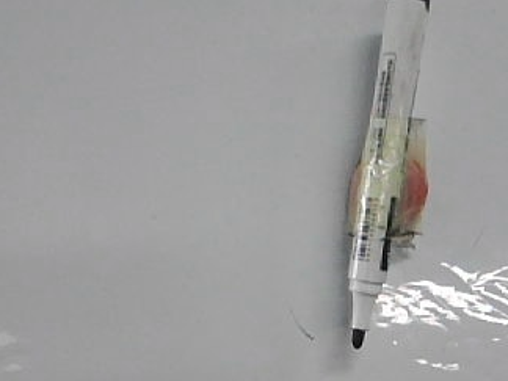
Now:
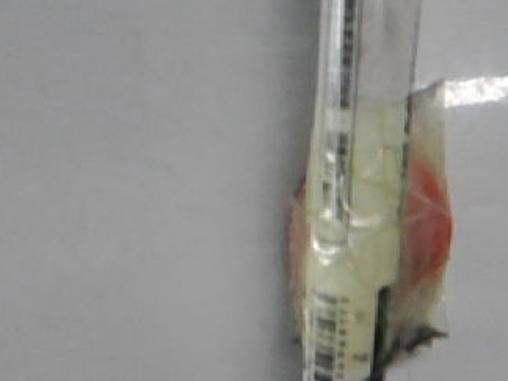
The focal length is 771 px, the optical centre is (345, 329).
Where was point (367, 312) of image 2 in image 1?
[385, 206]
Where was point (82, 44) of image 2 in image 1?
[266, 97]
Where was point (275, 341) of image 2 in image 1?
[337, 243]
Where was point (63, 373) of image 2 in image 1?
[232, 249]
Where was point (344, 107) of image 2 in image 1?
[382, 117]
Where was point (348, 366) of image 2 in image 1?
[375, 230]
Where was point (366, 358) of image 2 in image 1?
[383, 228]
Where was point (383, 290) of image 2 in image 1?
[393, 198]
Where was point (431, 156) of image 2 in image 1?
[419, 152]
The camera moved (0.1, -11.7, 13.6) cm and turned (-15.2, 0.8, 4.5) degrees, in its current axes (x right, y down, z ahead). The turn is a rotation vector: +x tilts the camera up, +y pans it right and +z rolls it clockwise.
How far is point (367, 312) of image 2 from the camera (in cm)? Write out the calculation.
Same point in image 1: (385, 206)
Lens distortion: small
Without the rotation = (385, 206) rotated by (15.2, -0.8, -4.5) degrees = (358, -21)
Disparity in y = -21 - 312 = -333 px
Pixels from centre = -21 - 329 = -350 px
Depth = (focal length · move down - pixels from centre · move ahead) / disparity = (771 · (-11.7) - (-350) · 13.6) / (-333) = (-9020.7 - (-4760)) / (-333) = -4260.7 / (-333) = 12.8 cm
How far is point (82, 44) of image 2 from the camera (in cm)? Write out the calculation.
Same point in image 1: (266, 97)
Lens distortion: small
Without the rotation = (266, 97) rotated by (15.2, -0.8, -4.5) degrees = (215, -143)
Disparity in y = -143 - 44 = -187 px
Pixels from centre = -143 - 329 = -472 px
Depth = (focal length · move down - pixels from centre · move ahead) / disparity = (771 · (-11.7) - (-472) · 13.6) / (-187) = (-9020.7 - (-6419.2)) / (-187) = -2601.5 / (-187) = 13.9 cm
